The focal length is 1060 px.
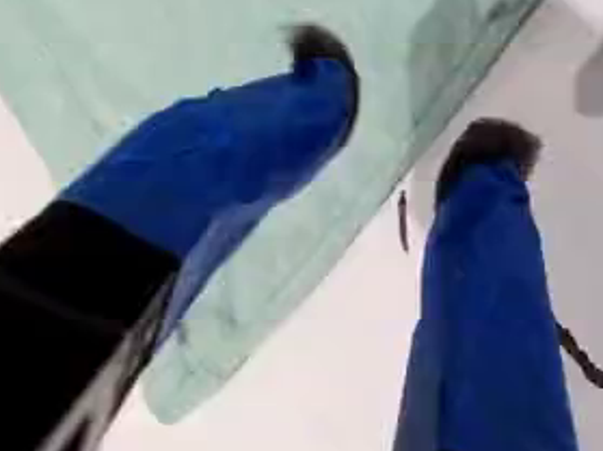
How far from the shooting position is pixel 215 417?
0.296 metres

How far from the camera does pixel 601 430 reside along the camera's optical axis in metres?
0.202

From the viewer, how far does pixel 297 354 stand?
0.267 metres

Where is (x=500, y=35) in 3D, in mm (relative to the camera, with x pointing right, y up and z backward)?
(39, 38, -208)

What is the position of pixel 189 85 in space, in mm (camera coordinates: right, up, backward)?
(-27, 34, -264)

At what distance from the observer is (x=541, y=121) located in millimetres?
204

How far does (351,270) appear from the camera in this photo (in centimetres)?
24.9

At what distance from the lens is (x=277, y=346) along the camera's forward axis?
0.273 meters

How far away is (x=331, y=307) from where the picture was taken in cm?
25.6

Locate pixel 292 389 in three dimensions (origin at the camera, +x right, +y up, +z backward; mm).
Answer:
(-2, -42, -269)

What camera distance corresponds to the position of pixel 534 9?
20.2 centimetres

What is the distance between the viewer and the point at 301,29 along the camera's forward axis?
239mm
